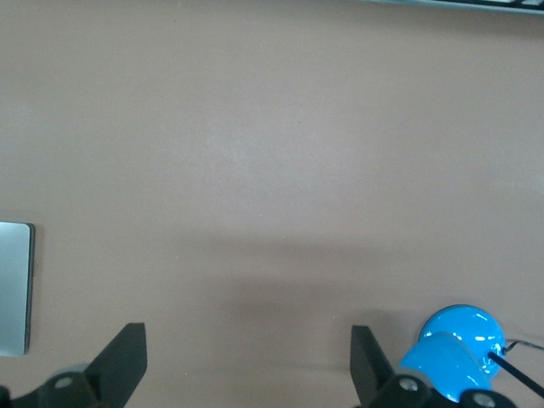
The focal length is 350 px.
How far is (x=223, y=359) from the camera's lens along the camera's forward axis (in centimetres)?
56.2

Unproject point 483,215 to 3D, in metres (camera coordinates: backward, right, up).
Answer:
(-0.557, 0.341, -0.018)

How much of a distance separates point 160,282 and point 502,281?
1.825 ft

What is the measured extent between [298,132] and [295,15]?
181 mm

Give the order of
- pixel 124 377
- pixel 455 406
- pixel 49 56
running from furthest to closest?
pixel 49 56 > pixel 124 377 > pixel 455 406

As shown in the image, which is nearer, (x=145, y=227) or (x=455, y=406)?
(x=455, y=406)

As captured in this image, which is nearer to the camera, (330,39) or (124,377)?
(124,377)

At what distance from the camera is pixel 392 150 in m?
0.55

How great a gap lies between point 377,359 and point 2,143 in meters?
0.65

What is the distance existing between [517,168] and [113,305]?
0.69 metres

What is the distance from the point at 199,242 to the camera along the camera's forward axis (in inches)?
21.83

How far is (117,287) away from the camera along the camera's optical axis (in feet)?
1.82

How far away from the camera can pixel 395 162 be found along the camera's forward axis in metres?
0.55

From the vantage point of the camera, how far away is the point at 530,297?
0.56 meters

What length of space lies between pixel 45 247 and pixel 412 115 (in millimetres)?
619

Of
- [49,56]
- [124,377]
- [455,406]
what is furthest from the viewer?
[49,56]

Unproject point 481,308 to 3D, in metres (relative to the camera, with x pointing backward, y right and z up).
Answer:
(-0.563, 0.343, -0.171)

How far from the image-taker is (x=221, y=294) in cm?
55.8

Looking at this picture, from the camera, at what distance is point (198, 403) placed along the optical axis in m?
0.56

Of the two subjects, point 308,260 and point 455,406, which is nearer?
point 455,406

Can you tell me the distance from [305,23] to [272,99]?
0.13 meters

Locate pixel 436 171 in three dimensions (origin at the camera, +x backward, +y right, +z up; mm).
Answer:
(-554, 263, 51)

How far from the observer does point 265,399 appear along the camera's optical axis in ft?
1.85
